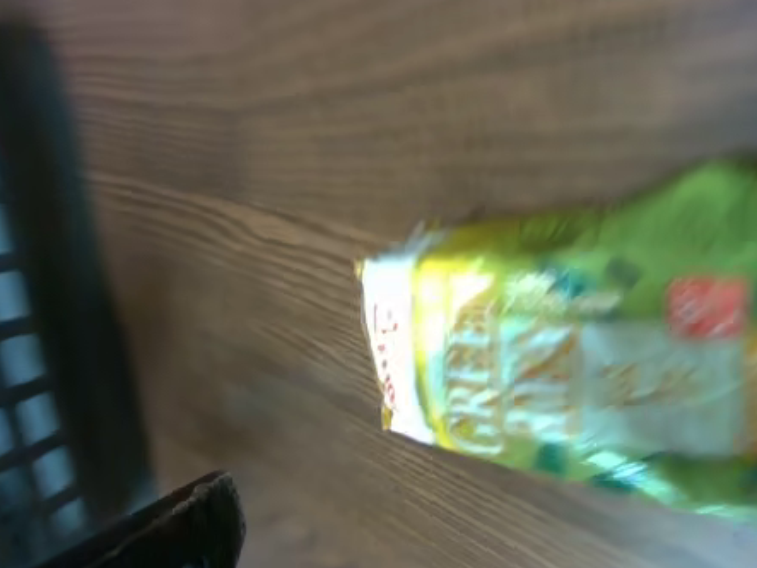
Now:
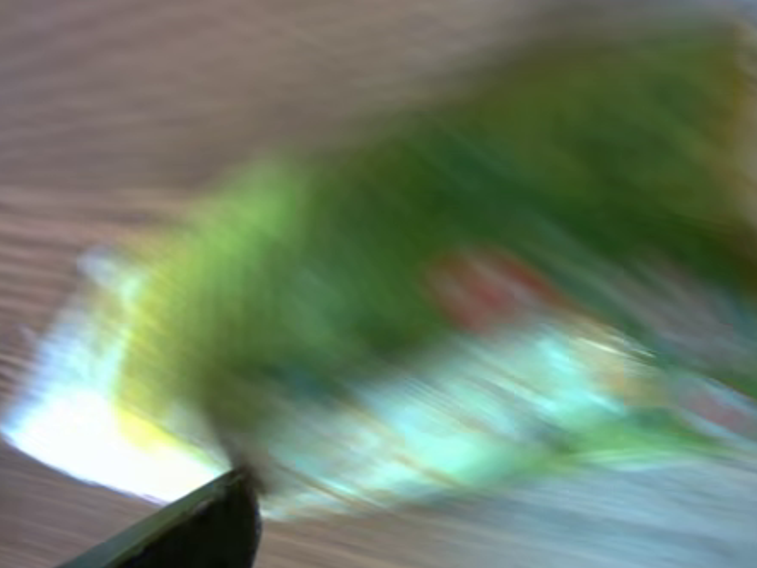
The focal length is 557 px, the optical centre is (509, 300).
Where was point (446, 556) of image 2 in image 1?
[612, 567]
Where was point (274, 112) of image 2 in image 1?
[541, 189]
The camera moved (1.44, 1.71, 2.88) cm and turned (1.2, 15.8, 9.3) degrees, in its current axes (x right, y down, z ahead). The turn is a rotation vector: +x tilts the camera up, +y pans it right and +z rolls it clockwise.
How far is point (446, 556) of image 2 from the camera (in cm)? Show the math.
In image 1: (612, 567)
Lens distortion: small
Corrected for the turn = (612, 567) rotated by (-1.2, -15.8, -9.3) degrees = (500, 568)
Parallax in x = 500 - 446 = 54 px
Pixels from centre = 500 - 509 = -9 px
Depth = (focal length · move right - pixels from centre · move ahead) / parallax = (557 · 1.44 - (-9) · 2.88) / 54 = (802.08 - (-25.92)) / 54 = 828 / 54 = 15.3 cm
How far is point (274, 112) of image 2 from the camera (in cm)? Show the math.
In image 1: (541, 189)
Lens distortion: small
Corrected for the turn = (541, 189) rotated by (-1.2, -15.8, -9.3) degrees = (368, 207)
Parallax in y = 207 - 112 = 95 px
Pixels from centre = 207 - 300 = -93 px
Depth = (focal length · move down - pixels from centre · move ahead) / parallax = (557 · 1.71 - (-93) · 2.88) / 95 = (952.47 - (-267.84)) / 95 = 1220.31 / 95 = 12.8 cm
